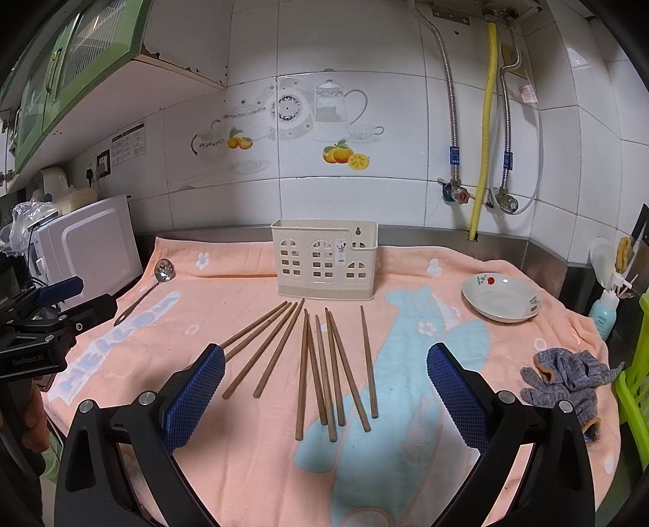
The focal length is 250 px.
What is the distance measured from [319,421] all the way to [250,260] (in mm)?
410

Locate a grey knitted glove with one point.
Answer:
(568, 377)

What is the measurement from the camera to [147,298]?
49.1 centimetres

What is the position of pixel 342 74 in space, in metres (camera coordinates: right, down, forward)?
(0.040, -0.433, 0.408)

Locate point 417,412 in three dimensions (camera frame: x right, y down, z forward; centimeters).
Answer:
(10.9, 15.9, 24.5)

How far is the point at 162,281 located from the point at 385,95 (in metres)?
0.703

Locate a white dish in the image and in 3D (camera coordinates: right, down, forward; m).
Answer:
[501, 298], at (0.379, 0.049, 0.434)

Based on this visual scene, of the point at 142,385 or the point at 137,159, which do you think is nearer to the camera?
the point at 142,385

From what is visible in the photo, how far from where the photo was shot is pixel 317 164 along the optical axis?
0.507 meters

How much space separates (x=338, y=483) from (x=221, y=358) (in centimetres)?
18.7

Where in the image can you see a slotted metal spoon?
[164, 270]

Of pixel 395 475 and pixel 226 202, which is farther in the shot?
pixel 226 202

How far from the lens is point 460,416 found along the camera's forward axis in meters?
0.071

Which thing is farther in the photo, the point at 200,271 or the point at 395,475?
the point at 200,271

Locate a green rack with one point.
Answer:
(637, 385)

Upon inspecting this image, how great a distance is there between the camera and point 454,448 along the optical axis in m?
0.191

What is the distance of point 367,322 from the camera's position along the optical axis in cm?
41.7

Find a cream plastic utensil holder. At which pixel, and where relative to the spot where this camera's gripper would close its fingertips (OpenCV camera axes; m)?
(325,264), offset (0.001, -0.058, 0.326)

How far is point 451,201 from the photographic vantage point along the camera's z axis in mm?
495

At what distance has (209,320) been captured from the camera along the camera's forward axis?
419 millimetres

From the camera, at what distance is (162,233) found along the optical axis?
60.1 centimetres

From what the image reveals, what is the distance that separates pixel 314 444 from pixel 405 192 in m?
0.501
